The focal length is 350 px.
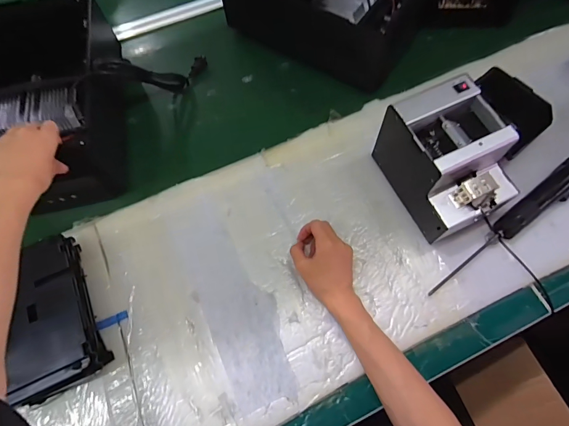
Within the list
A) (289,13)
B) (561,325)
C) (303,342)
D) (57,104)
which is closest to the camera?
(303,342)

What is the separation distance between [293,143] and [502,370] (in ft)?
2.399

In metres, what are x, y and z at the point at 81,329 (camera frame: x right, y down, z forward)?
(-0.258, 0.148, 0.461)

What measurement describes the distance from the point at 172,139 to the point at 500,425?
0.982 m

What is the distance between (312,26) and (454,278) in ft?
1.678

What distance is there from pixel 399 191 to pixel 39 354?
54.5 cm

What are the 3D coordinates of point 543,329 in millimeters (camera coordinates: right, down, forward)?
(876, 392, 1145)

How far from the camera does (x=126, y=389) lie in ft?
1.597

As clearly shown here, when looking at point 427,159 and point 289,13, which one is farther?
point 289,13

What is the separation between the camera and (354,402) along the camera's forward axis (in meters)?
0.467

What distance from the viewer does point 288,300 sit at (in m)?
0.520

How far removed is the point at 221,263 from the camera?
54.6cm

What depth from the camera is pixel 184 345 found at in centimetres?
50.4

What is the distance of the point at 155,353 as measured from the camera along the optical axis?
0.502 m

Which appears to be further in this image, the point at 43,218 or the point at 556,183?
the point at 43,218

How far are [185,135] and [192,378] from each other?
42.4 centimetres

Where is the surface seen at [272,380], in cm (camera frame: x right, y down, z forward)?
(-1.6, 22.8, 48.1)

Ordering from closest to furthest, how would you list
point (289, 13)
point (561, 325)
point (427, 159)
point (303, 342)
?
point (427, 159) < point (303, 342) < point (289, 13) < point (561, 325)

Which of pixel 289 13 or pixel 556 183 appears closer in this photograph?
pixel 556 183

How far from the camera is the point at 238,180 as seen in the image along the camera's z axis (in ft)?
1.958

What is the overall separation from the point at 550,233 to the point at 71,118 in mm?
762

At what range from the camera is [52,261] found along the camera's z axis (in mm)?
493

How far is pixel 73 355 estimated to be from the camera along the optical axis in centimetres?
45.0
